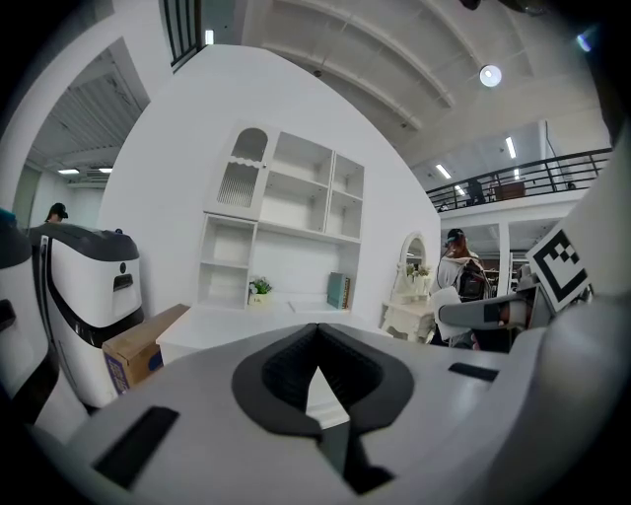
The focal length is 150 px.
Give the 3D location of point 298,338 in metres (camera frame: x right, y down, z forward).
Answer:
(-0.011, 0.054, 0.085)

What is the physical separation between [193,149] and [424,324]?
2.362 meters

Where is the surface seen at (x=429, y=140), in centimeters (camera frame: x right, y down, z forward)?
(357.6, -356.3, 337.7)

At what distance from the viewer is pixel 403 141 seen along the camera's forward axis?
395.2cm

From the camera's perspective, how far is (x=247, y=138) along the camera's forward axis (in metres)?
0.728

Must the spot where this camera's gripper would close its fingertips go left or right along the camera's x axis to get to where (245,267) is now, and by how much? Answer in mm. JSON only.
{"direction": "left", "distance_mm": 378}

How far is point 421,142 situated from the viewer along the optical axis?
11.708 ft

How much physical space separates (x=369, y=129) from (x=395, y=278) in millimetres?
1799

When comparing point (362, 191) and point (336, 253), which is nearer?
point (362, 191)

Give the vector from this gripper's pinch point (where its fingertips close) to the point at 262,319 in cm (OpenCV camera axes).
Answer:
(-27.9, 28.2, 58.2)

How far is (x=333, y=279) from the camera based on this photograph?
112.8cm

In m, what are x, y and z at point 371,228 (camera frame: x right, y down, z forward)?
(0.530, -0.236, 1.388)

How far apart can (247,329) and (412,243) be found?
6.397 feet

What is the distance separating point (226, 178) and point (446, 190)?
16.577ft

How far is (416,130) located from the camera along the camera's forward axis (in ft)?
11.913

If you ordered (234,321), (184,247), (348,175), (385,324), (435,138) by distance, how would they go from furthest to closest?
(435,138) → (385,324) → (348,175) → (184,247) → (234,321)

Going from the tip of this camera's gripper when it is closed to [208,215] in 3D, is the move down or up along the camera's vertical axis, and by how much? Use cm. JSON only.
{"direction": "up", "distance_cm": 24.5}

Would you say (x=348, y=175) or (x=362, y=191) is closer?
(x=362, y=191)

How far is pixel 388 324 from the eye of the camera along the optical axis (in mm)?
1365

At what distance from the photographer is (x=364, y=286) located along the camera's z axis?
1363 mm

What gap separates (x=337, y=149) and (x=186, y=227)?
1396mm

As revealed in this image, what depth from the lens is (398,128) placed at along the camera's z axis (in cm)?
371.1

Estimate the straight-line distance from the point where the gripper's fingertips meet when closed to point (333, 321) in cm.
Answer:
78.5

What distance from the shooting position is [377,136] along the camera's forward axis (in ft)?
4.881

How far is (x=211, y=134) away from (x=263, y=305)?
1306 millimetres

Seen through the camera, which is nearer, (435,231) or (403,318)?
(403,318)

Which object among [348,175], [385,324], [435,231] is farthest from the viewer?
[435,231]
